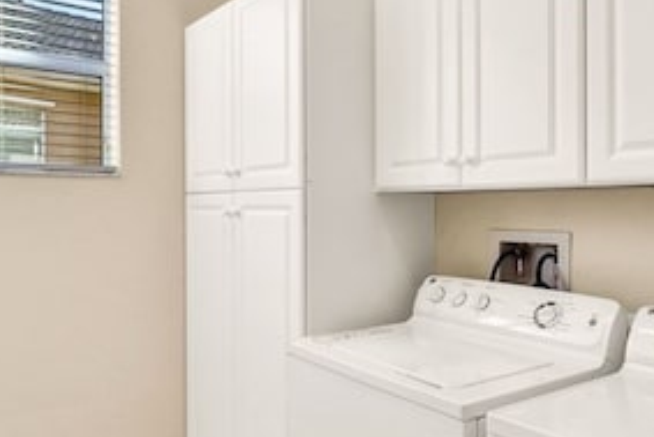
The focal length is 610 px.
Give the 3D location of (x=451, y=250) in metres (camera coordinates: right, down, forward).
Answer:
(0.45, 0.12, 2.27)

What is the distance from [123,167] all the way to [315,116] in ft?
3.29

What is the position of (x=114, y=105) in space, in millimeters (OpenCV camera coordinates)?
(-903, -476, 2554)

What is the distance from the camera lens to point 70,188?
2.44m

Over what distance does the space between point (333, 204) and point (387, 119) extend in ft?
1.14

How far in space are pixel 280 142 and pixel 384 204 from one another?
1.42 feet

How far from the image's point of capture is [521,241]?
2.05m

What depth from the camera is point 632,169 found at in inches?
58.8

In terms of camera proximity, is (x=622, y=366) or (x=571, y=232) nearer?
(x=622, y=366)

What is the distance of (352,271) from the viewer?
82.9 inches

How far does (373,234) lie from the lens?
7.10 feet

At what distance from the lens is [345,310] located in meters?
2.08

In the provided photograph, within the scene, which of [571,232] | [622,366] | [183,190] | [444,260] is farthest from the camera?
[183,190]

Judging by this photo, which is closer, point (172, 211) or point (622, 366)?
point (622, 366)

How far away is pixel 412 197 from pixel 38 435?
173 centimetres

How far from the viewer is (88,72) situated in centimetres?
251

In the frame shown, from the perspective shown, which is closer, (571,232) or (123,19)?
(571,232)

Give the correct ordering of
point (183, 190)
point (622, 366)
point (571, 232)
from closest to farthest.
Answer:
point (622, 366), point (571, 232), point (183, 190)

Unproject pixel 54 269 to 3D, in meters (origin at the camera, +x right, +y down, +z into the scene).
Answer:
(-1.10, 0.20, 2.40)

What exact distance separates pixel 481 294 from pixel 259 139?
36.5 inches

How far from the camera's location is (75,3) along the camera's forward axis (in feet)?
8.14

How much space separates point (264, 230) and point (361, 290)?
0.40m

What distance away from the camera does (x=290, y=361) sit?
1833 mm
